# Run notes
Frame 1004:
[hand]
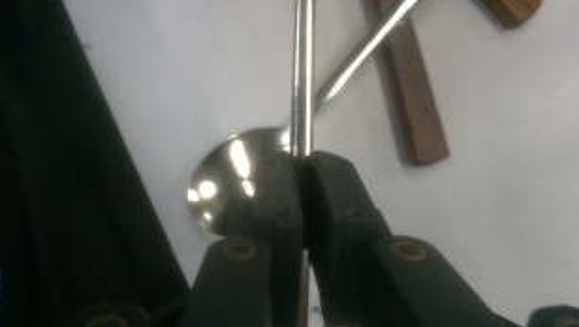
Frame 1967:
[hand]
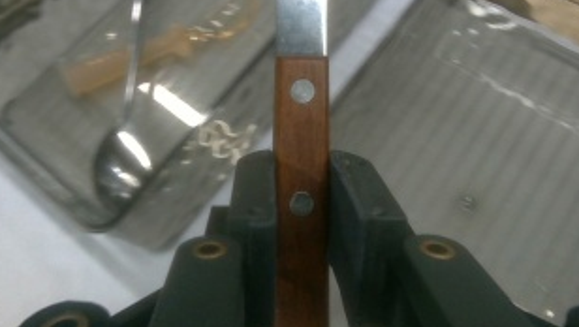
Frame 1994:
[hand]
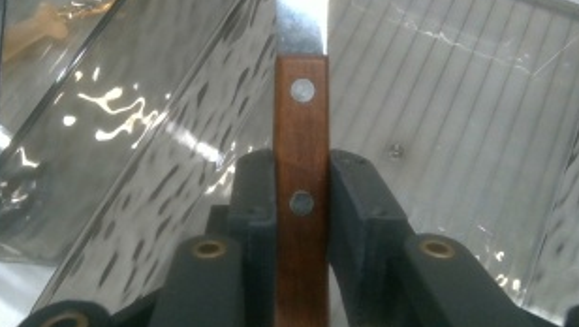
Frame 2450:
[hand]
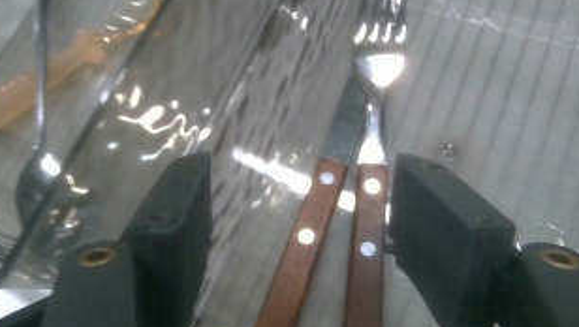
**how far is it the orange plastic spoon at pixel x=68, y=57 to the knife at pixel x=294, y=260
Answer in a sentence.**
The vector from the orange plastic spoon at pixel x=68, y=57 to the knife at pixel x=294, y=260 has a length of 16.8 centimeters.

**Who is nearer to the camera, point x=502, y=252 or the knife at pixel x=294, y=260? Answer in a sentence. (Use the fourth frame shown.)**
Looking at point x=502, y=252 and the knife at pixel x=294, y=260, what sits nearer the lens is point x=502, y=252.

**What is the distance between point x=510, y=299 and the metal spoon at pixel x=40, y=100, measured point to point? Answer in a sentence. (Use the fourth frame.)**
A straight line from point x=510, y=299 to the metal spoon at pixel x=40, y=100 would be 22.5 centimeters long.

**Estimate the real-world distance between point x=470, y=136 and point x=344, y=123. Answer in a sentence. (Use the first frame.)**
The distance of point x=470, y=136 from point x=344, y=123 is about 5.7 centimeters.

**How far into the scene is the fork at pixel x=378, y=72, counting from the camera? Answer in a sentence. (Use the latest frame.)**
The fork at pixel x=378, y=72 has a depth from the camera of 20.8 centimeters.

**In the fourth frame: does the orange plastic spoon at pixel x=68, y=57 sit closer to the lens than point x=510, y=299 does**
no

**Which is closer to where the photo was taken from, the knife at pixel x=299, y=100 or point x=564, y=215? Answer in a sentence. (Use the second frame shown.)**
When the knife at pixel x=299, y=100 and point x=564, y=215 are compared by distance to the camera, the closer is the knife at pixel x=299, y=100.

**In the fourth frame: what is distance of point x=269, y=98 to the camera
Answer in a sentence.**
From the lens, point x=269, y=98 is about 16.4 centimeters away.

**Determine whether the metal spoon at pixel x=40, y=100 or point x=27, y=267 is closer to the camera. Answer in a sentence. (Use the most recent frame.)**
Of the metal spoon at pixel x=40, y=100 and point x=27, y=267, the shallower in depth is point x=27, y=267.

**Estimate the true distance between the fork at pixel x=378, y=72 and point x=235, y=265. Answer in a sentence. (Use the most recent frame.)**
distance from the fork at pixel x=378, y=72 to point x=235, y=265 is roughly 11.8 centimeters

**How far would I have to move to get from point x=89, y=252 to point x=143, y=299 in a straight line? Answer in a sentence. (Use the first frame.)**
The estimated distance from point x=143, y=299 to point x=89, y=252 is 4.1 centimeters.

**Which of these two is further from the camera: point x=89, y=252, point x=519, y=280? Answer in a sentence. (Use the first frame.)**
Of point x=89, y=252 and point x=519, y=280, the one with the larger depth is point x=89, y=252.

